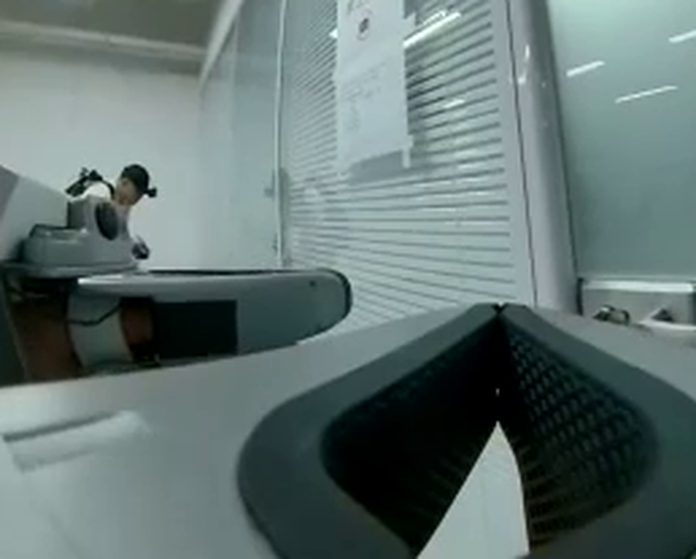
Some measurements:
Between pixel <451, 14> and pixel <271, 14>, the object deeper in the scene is pixel <271, 14>.
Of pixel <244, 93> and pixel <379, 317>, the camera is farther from pixel <244, 93>.
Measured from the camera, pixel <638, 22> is 28.3 cm away.
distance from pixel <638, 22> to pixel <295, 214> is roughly 106.6 cm
